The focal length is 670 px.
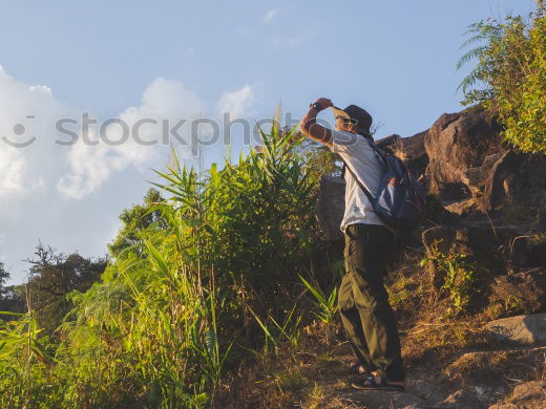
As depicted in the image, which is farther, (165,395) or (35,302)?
(35,302)

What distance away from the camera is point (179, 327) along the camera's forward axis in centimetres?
557

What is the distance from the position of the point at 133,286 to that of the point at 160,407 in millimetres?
1176

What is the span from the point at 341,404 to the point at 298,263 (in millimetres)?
2181

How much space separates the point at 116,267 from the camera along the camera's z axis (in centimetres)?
650

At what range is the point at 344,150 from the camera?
554 cm

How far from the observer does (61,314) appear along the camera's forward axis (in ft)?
42.0

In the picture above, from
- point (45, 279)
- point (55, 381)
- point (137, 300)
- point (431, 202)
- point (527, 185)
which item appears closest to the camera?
point (55, 381)

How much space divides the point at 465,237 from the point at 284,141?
77.9 inches

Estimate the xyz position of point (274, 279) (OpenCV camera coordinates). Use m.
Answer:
(0.00, 0.70, 6.49)

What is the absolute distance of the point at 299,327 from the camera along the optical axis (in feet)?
20.9

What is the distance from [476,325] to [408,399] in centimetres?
167

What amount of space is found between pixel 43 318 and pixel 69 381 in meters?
6.69

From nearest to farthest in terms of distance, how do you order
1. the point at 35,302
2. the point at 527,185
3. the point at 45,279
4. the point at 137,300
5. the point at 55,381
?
the point at 55,381 → the point at 137,300 → the point at 527,185 → the point at 35,302 → the point at 45,279

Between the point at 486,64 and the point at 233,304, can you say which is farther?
the point at 486,64

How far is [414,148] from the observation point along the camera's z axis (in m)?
15.3

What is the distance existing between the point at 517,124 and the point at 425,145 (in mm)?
3439

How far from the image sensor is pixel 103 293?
613 cm

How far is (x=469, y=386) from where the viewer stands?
5392 millimetres

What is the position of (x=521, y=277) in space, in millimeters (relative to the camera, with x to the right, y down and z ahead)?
(2237, 641, 6604)

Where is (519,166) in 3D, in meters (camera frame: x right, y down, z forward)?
(3.65, -0.61, 10.65)

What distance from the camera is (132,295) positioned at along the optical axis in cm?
626
